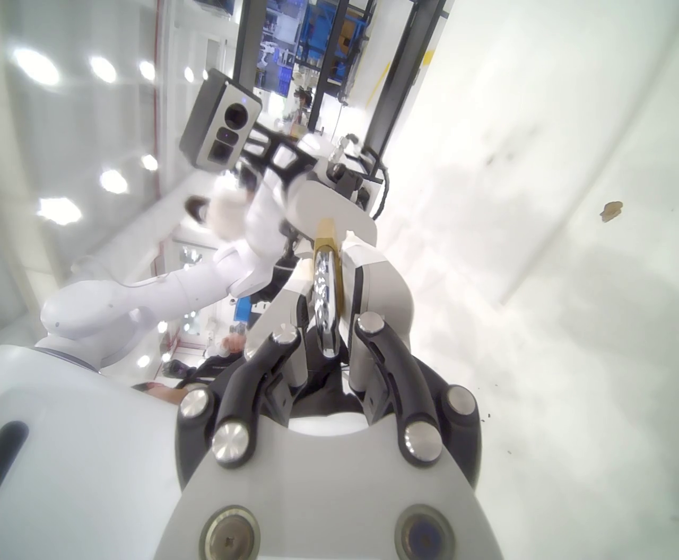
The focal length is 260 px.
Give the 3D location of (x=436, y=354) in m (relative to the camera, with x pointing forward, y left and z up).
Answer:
(0.289, -0.117, -0.099)

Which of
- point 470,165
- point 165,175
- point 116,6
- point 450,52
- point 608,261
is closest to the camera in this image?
point 608,261

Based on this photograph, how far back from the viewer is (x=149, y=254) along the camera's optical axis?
438.7 centimetres

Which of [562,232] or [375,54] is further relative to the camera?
[375,54]

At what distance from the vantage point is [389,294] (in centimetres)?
10.1

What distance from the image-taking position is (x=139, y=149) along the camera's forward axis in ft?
13.767

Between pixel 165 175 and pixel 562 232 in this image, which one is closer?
pixel 562 232

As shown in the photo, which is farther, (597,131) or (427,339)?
(427,339)

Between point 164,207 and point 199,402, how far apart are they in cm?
599.9

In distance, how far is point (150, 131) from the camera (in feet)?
14.115

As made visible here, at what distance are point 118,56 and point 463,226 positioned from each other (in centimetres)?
533.7

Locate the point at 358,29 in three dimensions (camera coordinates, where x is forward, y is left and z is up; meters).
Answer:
(4.407, -0.442, 4.324)

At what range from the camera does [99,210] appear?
3.762m

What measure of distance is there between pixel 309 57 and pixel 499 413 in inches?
192.47

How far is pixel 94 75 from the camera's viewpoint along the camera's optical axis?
10.104 feet

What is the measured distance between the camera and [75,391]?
9.90 inches

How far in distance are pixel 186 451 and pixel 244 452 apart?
0.062ft

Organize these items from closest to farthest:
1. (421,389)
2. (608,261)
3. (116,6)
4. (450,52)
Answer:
(421,389), (608,261), (450,52), (116,6)

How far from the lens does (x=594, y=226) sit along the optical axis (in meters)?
0.161

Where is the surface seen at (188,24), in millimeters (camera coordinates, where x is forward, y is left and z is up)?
(4218, 2593, 4346)

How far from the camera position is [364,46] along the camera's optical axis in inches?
172.21

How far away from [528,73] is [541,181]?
4.73 inches

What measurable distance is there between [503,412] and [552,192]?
18.1cm
